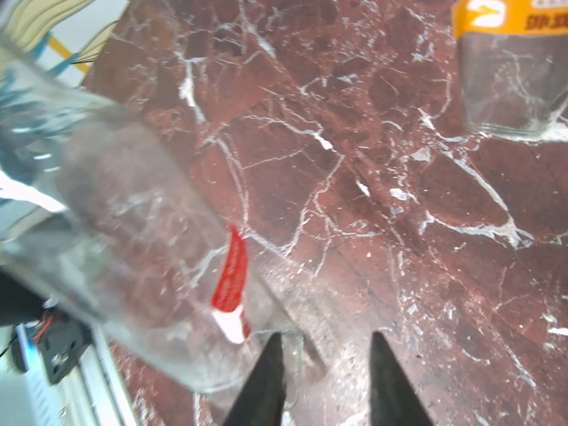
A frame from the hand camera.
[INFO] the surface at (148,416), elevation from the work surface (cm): 0.0
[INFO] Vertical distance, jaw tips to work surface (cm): 13.0
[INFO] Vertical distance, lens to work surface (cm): 22.5
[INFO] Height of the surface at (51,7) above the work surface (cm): 4.2
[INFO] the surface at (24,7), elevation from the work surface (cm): 6.7
